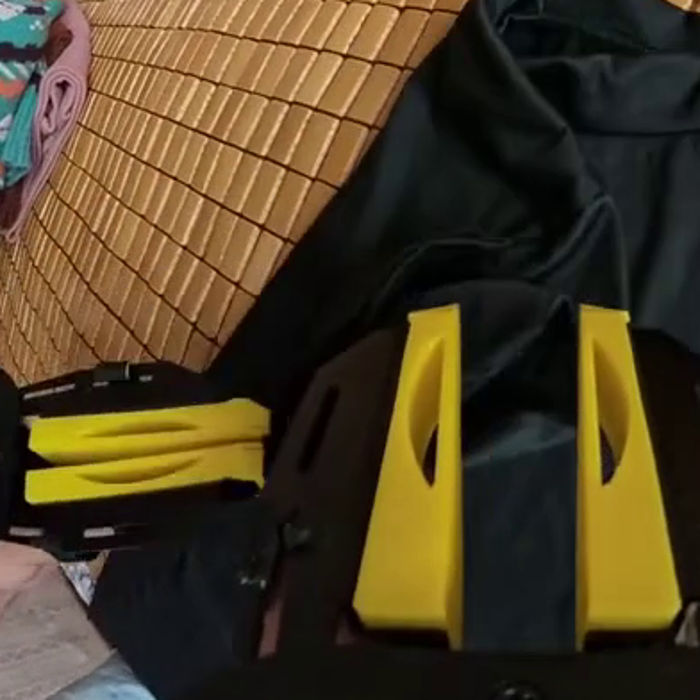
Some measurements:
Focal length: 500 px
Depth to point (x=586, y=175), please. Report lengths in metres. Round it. 0.20
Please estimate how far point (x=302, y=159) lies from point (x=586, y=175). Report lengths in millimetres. 190
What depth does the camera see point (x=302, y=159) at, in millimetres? 320
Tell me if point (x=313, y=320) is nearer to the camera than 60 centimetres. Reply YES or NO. YES
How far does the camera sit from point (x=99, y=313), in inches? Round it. 18
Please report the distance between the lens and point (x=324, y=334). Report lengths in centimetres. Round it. 29
